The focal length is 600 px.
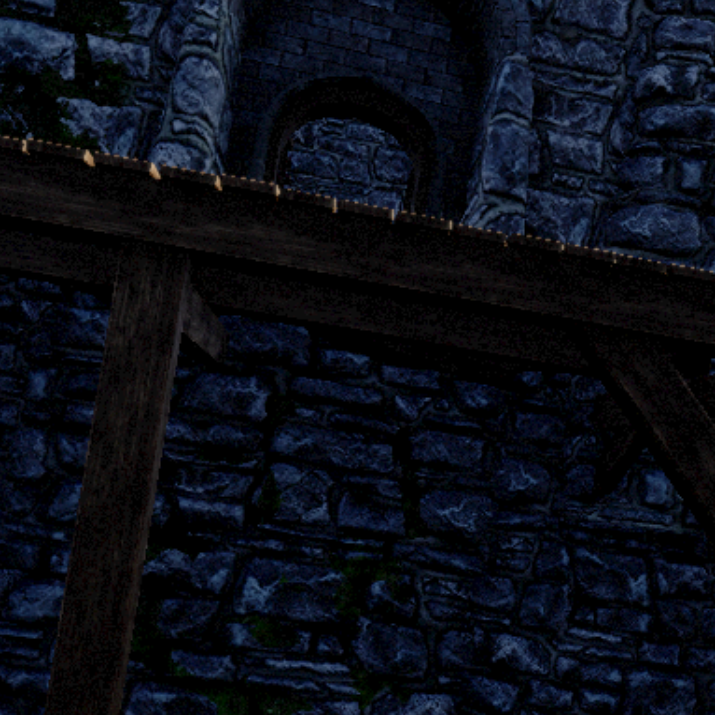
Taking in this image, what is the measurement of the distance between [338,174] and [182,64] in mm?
8826

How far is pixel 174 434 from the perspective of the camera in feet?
17.8

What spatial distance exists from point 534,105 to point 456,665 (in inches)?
226

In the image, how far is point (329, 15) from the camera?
7.58 m

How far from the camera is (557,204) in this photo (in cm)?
657

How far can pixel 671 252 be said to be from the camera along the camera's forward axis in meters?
6.34

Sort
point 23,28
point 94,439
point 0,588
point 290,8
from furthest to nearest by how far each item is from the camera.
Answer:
point 290,8 → point 23,28 → point 0,588 → point 94,439

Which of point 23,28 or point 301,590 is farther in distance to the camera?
point 23,28

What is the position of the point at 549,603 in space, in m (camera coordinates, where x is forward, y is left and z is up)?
(5.31, -1.81, -2.33)

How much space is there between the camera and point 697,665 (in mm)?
5143

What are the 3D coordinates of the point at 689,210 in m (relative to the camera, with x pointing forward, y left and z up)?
(6.52, -3.51, 1.50)

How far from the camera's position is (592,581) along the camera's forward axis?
17.8 ft

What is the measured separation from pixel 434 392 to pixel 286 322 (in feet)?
6.02

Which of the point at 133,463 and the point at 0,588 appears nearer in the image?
the point at 133,463

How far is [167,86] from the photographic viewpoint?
6.45 m

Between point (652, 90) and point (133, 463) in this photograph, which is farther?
point (652, 90)

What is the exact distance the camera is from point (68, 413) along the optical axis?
5378 millimetres

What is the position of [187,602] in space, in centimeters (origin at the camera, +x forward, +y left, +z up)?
(498, 148, -215)

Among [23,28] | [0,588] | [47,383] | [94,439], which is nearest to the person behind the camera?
[94,439]

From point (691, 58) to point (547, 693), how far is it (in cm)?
660

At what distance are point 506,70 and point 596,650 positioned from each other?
5.84 m

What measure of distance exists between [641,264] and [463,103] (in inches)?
191

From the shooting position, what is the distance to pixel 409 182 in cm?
795
